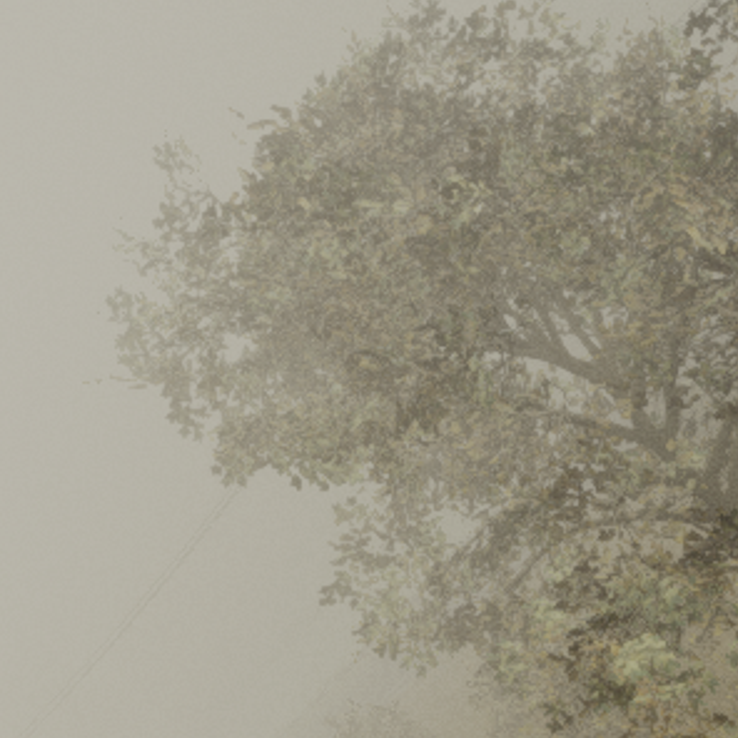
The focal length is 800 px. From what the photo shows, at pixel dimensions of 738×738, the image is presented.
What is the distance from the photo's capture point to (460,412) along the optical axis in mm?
14998

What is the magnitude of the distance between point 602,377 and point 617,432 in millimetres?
888

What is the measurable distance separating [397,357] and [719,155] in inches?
193

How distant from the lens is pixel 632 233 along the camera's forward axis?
1191cm

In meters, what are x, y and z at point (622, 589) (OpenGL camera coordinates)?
(3.05, -2.79, -11.25)

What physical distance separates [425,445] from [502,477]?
1386 mm

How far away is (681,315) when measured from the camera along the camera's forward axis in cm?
1190

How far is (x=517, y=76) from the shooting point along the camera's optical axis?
41.1 feet

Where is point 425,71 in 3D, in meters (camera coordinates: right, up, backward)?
(0.84, 5.20, -14.15)

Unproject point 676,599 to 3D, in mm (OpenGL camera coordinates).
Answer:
(3623, -2822, -11050)

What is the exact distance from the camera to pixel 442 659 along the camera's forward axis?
3464 centimetres

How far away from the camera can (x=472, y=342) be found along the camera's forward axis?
10.1m

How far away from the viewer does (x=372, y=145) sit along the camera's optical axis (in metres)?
11.2

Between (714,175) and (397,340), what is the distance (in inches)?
178

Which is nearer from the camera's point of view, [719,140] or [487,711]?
[719,140]
